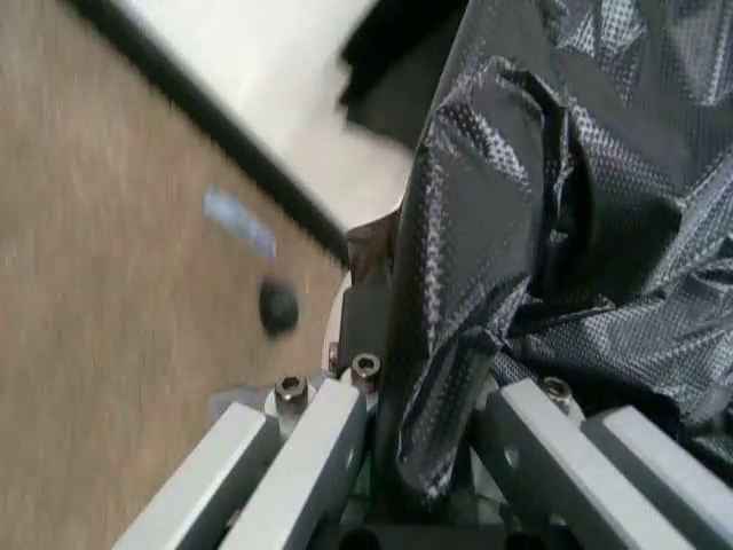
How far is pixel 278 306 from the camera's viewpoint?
0.497 m

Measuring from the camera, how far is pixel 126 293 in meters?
0.366

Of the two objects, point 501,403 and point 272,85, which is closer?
point 501,403

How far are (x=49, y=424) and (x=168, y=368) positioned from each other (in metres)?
0.099

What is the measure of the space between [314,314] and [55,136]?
1.067 ft

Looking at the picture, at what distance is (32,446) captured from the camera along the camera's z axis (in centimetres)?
29.5

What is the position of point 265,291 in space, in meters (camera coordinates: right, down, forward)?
(-0.130, 0.015, 0.486)

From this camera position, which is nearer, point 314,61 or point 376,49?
point 376,49

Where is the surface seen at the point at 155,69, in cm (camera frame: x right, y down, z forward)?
(-24.0, -17.8, 42.2)

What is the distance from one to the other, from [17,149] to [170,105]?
0.488 feet

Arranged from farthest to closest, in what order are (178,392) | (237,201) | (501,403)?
1. (237,201)
2. (178,392)
3. (501,403)

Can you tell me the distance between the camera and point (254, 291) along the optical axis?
1.557 ft

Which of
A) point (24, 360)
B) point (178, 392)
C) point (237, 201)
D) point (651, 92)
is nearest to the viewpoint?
point (651, 92)

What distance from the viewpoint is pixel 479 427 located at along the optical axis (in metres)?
0.090

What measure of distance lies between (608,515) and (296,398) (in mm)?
64

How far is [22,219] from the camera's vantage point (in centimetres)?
31.7

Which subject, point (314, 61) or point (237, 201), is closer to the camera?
point (314, 61)

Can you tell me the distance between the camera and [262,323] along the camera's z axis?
0.475 metres

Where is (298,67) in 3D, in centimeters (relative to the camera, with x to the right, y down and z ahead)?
(-7.1, -17.0, 40.0)

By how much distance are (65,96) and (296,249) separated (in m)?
0.281

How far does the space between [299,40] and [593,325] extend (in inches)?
14.19

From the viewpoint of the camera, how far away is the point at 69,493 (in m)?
0.305

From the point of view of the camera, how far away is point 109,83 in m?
0.388
